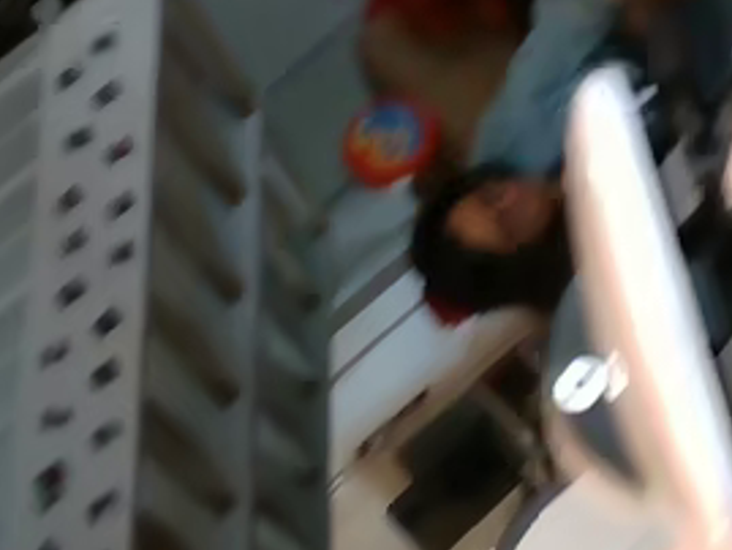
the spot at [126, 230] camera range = 3412 millimeters
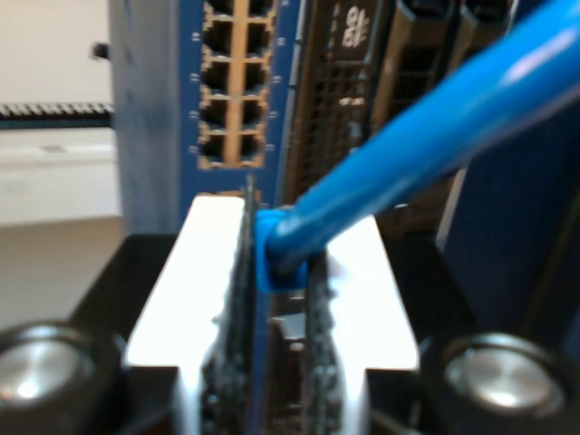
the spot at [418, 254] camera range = 92 millimeters
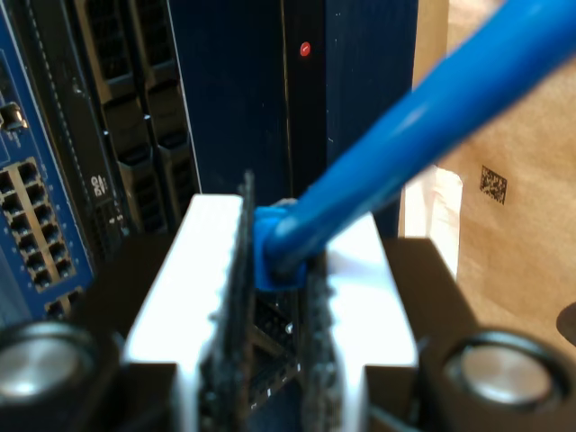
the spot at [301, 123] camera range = 463 millimeters
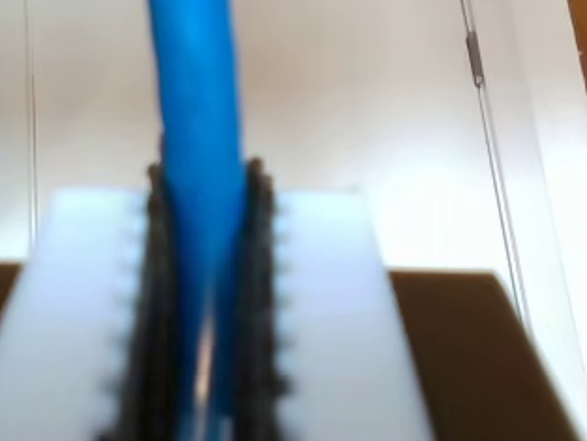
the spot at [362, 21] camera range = 1670 millimeters
